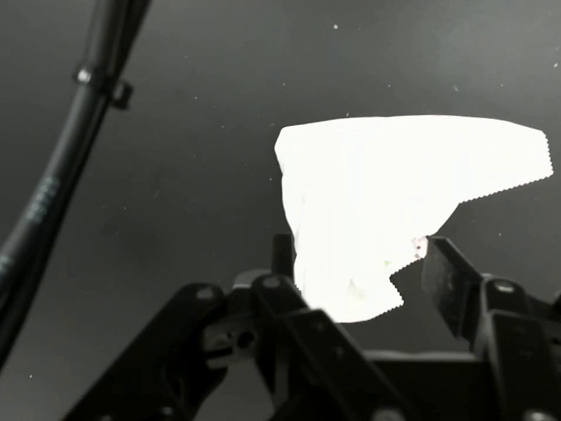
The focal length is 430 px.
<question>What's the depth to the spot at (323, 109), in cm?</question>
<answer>30.5</answer>
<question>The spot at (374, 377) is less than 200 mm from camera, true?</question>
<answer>yes</answer>
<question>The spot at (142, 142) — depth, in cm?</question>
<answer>33.2</answer>
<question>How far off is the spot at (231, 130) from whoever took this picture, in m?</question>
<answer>0.319</answer>
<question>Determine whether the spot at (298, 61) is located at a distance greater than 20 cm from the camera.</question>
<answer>yes</answer>
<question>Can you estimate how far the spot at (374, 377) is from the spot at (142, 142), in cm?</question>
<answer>29.5</answer>
